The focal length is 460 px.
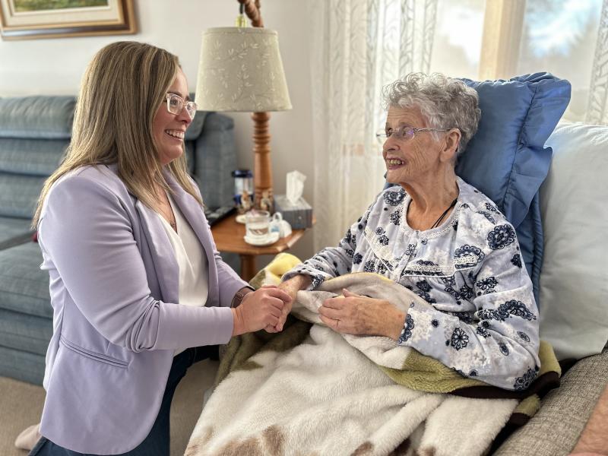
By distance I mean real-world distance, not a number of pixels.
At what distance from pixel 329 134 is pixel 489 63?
713mm

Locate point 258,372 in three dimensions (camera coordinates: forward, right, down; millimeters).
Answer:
(1117, -112, 353)

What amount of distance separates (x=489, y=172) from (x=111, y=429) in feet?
3.70

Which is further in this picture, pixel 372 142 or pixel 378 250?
pixel 372 142

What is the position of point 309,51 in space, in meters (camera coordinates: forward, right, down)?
(2.12, 0.03, -0.82)

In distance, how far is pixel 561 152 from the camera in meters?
1.23

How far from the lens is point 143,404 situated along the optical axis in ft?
3.35

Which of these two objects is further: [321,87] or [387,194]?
[321,87]

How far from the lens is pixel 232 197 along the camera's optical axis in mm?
2332

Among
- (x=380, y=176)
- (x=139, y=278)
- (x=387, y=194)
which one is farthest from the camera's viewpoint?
(x=380, y=176)

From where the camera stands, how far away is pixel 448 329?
3.31ft

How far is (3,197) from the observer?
2.49 m

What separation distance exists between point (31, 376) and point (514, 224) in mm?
1946

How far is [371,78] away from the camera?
6.26 ft

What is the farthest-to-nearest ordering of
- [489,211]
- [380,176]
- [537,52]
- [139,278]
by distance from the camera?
[380,176], [537,52], [489,211], [139,278]

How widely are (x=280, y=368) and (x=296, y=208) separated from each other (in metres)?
0.92

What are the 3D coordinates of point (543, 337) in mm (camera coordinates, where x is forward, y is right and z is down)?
(1184, 617, 282)

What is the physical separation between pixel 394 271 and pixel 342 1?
1.23 metres

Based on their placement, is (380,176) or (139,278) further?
(380,176)

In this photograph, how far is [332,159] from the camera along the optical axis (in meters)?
2.08

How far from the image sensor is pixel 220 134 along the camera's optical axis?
7.30 ft

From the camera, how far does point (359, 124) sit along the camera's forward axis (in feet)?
6.57

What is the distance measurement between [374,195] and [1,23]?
2.43 metres
